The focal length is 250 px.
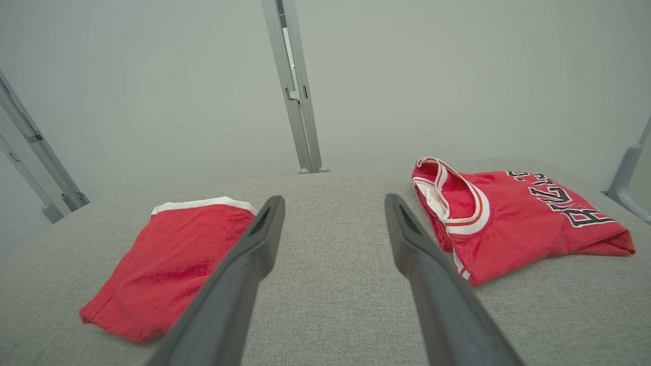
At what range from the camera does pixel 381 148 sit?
0.785 m

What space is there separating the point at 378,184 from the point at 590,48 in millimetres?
692

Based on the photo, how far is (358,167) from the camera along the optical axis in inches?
32.48

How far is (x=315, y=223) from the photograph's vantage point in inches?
14.36

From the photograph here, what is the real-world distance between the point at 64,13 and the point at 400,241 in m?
1.099

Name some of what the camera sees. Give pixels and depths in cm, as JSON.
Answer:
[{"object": "red garment", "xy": [173, 264], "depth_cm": 27.0}, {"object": "jersey", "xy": [513, 219], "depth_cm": 28.9}]

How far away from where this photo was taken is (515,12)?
1.894ft

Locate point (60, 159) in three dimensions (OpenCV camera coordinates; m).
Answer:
(-1.037, -0.089, 0.942)

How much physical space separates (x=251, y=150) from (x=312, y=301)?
666 millimetres

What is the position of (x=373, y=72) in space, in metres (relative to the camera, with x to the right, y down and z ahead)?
(0.133, -0.298, 0.677)

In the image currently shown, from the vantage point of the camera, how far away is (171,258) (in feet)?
0.902

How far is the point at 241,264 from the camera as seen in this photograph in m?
0.073

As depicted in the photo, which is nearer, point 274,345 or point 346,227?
point 274,345

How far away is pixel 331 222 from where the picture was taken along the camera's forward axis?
1.181ft

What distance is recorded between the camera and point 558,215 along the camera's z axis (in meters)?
0.275

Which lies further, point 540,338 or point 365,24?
point 365,24

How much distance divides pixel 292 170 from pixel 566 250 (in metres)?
0.715
